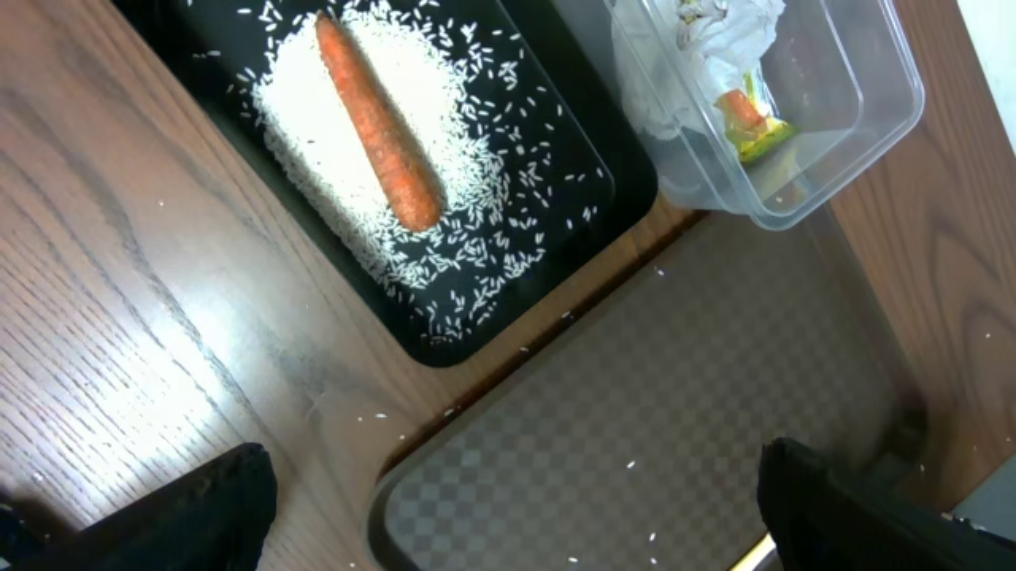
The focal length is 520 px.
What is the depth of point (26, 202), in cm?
27.1
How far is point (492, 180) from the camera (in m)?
0.328
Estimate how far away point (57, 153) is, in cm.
27.2
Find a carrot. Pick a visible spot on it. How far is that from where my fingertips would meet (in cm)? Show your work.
Where the fingertips would meet: at (506, 468), depth: about 9.5 cm
Carrot: at (407, 180), depth: about 29.0 cm
Ahead = object depth - fingertip depth = 29.0 - 9.5 = 19.5 cm
Right of the fingertips: about -5.8 cm
Down from the fingertips: about -9.3 cm
Total distance = sqrt(ahead^2 + right^2 + down^2) = sqrt(19.5^2 + (-5.8)^2 + (-9.3)^2) = 22.4 cm
